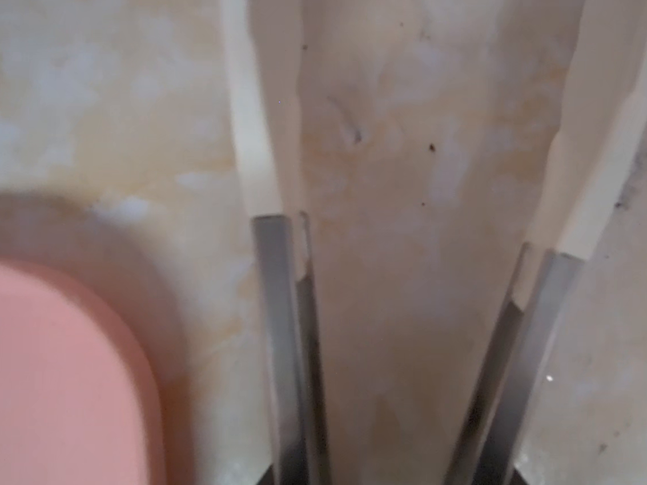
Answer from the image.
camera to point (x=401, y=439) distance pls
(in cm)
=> Roughly 9.2 cm.
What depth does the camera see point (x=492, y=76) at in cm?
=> Roughly 8.4 cm.
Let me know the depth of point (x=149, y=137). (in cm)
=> Roughly 9.7 cm.
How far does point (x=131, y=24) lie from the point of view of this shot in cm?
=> Roughly 9.6 cm.
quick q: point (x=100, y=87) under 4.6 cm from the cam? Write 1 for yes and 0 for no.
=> 0
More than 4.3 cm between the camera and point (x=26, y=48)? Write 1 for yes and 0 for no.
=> 1
